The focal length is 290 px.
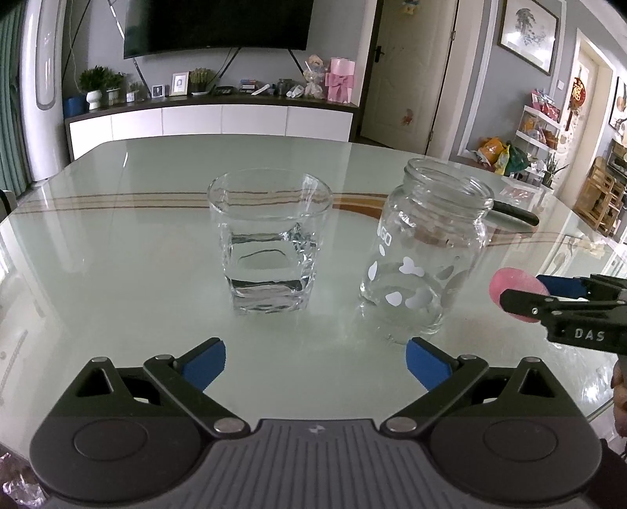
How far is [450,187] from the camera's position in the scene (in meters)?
0.140

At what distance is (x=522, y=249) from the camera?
1.219 feet

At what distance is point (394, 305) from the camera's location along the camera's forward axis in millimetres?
179

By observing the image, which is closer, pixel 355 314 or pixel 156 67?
pixel 355 314

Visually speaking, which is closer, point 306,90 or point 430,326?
point 430,326

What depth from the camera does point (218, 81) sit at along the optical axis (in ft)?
5.131

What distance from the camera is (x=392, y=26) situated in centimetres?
188.2

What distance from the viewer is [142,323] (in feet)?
0.608

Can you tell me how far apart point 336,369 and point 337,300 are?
0.065 m

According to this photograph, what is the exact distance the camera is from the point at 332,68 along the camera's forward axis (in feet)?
4.966

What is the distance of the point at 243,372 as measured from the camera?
172 mm

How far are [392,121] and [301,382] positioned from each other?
2.726 metres

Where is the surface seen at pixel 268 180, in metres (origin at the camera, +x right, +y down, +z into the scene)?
(-0.036, -0.068, 0.213)

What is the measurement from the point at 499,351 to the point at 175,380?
24.4 cm

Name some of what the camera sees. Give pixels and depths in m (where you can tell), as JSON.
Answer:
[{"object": "glass jar", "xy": [425, 251]}, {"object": "pink cap", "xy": [513, 284], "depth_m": 0.214}, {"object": "pale green glass table", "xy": [118, 243]}, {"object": "clear tumbler", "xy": [269, 246]}]

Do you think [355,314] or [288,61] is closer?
[355,314]

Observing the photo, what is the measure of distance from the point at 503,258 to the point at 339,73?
168.7 centimetres

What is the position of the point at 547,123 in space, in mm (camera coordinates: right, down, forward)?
(1953, -1236, 1647)
